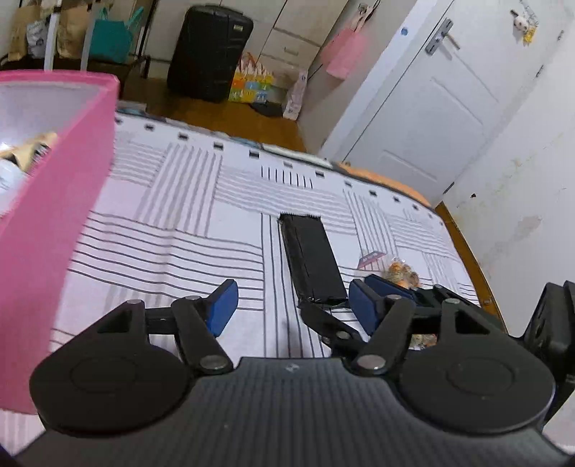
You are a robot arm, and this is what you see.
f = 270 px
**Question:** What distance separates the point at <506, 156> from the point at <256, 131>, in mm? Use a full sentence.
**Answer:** Between the point at <506, 156> and the point at <256, 131>, the distance is 1505 millimeters.

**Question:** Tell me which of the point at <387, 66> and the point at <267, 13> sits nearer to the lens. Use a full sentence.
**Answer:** Measured from the camera, the closer of the point at <387, 66> and the point at <267, 13> is the point at <387, 66>.

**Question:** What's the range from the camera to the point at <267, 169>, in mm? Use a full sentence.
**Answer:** The depth of the point at <267, 169> is 377 millimeters.

